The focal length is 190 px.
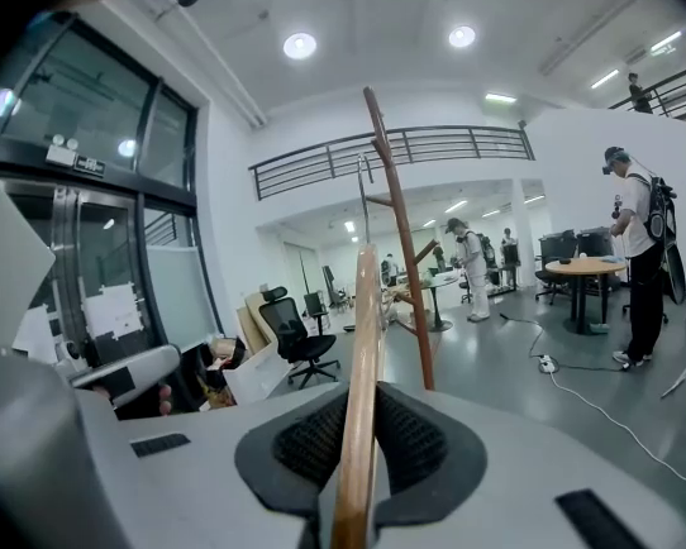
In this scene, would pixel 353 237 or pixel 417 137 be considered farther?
pixel 353 237

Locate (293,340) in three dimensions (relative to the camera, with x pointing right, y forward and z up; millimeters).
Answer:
(-599, 2166, -775)

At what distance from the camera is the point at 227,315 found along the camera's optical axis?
2.58 metres

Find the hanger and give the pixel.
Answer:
(361, 380)

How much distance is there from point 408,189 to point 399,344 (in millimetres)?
2853

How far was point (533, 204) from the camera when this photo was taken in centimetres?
398.7

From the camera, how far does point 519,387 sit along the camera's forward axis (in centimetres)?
104.0

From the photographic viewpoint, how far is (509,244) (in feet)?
12.79

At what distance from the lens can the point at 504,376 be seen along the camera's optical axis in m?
1.25

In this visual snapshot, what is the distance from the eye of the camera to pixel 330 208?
12.362 ft

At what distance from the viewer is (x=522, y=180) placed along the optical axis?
3113mm

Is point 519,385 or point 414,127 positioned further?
point 414,127

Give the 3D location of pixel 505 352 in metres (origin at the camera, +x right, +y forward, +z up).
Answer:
(1.769, 1.564, -0.845)

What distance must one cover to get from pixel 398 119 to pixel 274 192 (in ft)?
10.24

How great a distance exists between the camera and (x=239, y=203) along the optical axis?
3.28 metres

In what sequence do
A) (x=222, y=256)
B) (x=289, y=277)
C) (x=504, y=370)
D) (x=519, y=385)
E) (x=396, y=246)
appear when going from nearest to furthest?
(x=519, y=385) < (x=504, y=370) < (x=222, y=256) < (x=289, y=277) < (x=396, y=246)

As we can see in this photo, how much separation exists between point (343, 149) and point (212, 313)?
377.4cm

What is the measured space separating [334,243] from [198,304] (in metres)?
4.84
